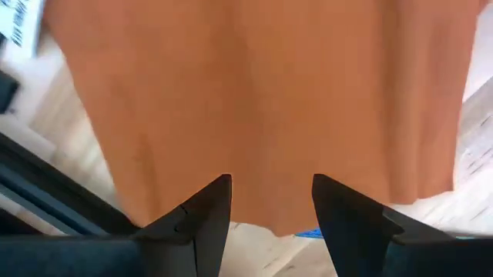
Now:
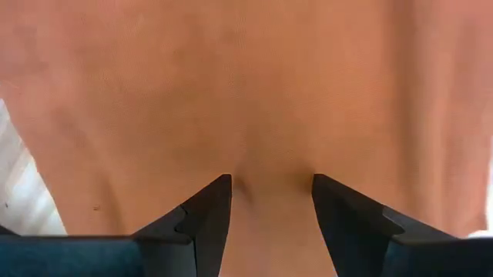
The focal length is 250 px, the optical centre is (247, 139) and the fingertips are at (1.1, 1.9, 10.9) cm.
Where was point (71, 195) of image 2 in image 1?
[117, 149]
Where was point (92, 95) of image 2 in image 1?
[142, 68]
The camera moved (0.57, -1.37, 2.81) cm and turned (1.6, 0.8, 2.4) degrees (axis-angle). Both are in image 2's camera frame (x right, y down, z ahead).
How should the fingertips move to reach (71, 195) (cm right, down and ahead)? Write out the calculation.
Same point in image 1: (117, 149)
Lens distortion: small
Corrected for the turn = (117, 149) rotated by (-1.6, -0.8, -2.4) degrees = (113, 162)
Disparity in x = 113 - 71 = 42 px
Pixels from centre = 113 - 247 = -134 px
Depth = (focal length * move right - pixels from centre * move ahead) / disparity = (250 * 0.57 - (-134) * 2.81) / 42 = (142.5 - (-376.54)) / 42 = 519.04 / 42 = 12.4 cm
Right of the camera: about -8.9 cm
Down from the camera: about 2.8 cm
Offset = (right, down, depth) - fingertips = (-8.9, 2.8, 12.4) - (1.1, 1.9, 10.9) = (-10.0, 0.9, 1.5) cm
Between the fingers? no
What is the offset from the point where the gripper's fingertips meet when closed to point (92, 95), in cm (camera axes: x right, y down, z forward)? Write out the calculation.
Same point in image 1: (142, 68)
Lens distortion: small
Corrected for the turn = (142, 68) rotated by (-1.6, -0.8, -2.4) degrees = (136, 80)
Disparity in x = 136 - 92 = 44 px
Pixels from centre = 136 - 247 = -111 px
Depth = (focal length * move right - pixels from centre * move ahead) / disparity = (250 * 0.57 - (-111) * 2.81) / 44 = (142.5 - (-311.91)) / 44 = 454.41 / 44 = 10.3 cm
Right of the camera = (x - centre x) * depth / focal length = (92 - 247) * 10.3 / 250 = -6.4 cm
Down from the camera = (y - centre y) * depth / focal length = (95 - 139) * 10.3 / 250 = -1.8 cm
Offset = (right, down, depth) - fingertips = (-6.4, -1.8, 10.3) - (1.1, 1.9, 10.9) = (-7.5, -3.7, -0.6) cm
Between the fingers? no
